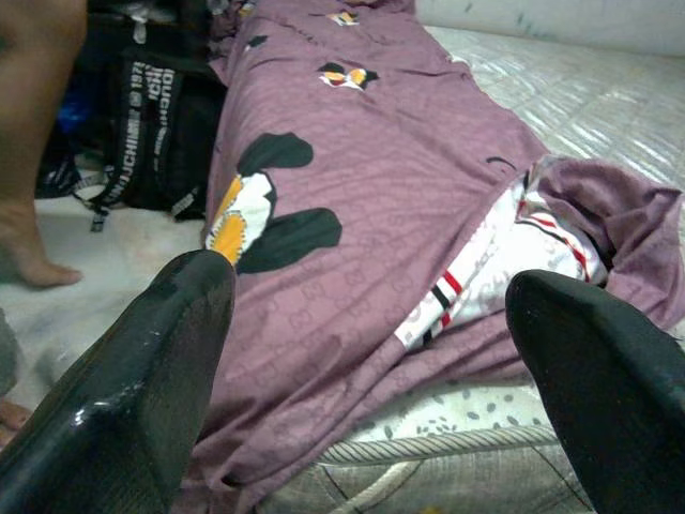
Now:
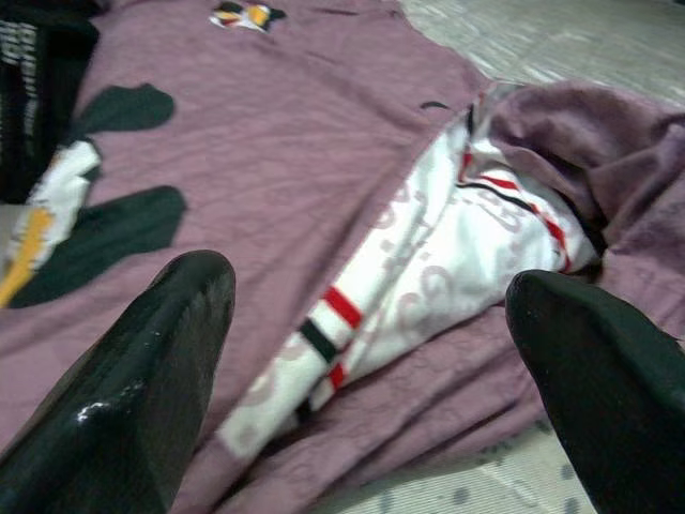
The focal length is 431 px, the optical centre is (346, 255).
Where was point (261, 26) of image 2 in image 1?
[360, 85]
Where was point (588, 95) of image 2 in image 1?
[606, 170]
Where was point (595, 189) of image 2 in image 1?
[608, 230]
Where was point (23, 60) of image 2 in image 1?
[161, 97]
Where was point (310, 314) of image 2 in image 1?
[437, 283]
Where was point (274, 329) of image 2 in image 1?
[419, 288]
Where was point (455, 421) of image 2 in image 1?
[509, 353]
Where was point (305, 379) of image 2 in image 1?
[433, 315]
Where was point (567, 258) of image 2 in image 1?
[587, 275]
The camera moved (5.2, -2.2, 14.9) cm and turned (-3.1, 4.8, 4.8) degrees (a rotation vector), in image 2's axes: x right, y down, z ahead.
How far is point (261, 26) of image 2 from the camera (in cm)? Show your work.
Same point in image 1: (360, 85)
Lens distortion: small
Without the rotation = (360, 85) rotated by (3.1, -4.8, -4.8) degrees = (308, 58)
Parallax in x = 308 - 261 = 47 px
Pixels from centre = 308 - 346 = -38 px
Depth = (focal length × move right - pixels from centre × move ahead) / parallax = (431 × 5.2 - (-38) × 14.9) / 47 = (2241.2 - (-566.2)) / 47 = 2807.4 / 47 = 59.7 cm
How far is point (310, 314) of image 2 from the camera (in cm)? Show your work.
Same point in image 1: (437, 283)
Lens distortion: small
Without the rotation = (437, 283) rotated by (3.1, -4.8, -4.8) degrees = (401, 253)
Parallax in x = 401 - 310 = 91 px
Pixels from centre = 401 - 346 = 55 px
Depth = (focal length × move right - pixels from centre × move ahead) / parallax = (431 × 5.2 - 55 × 14.9) / 91 = (2241.2 - 819.5) / 91 = 1421.7 / 91 = 15.6 cm
